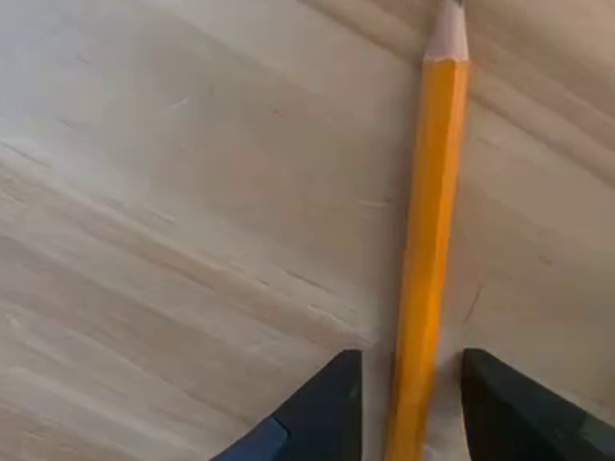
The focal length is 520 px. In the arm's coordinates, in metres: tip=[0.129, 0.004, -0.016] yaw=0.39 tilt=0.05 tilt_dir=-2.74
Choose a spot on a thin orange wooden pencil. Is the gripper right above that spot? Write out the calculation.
Thin orange wooden pencil: pixel (426, 202)
Spot straight below the gripper: (420, 372)
Offset right in the picture ≈ 0.000 m
Offset up in the picture ≈ 0.037 m
Picture right, in the arm's axes = (cos(yaw), sin(yaw)) = (cos(0.39), sin(0.39)) = (0.925, 0.380)
Picture up, in the arm's axes = (-sin(yaw), cos(yaw)) = (-0.380, 0.925)
Move = offset right × picture right + offset up × picture up = 0.000 × (0.925, 0.380) + 0.037 × (-0.380, 0.925) = (-0.014, 0.034) m
Goal = tip + move = (0.129, 0.004) + (-0.014, 0.034) = (0.115, 0.038) m
Distance to move = √((-0.014)² + 0.034²) = 0.037 m
Lined up (within 0.02 m)? 0.037 ≥ 0.02, so no
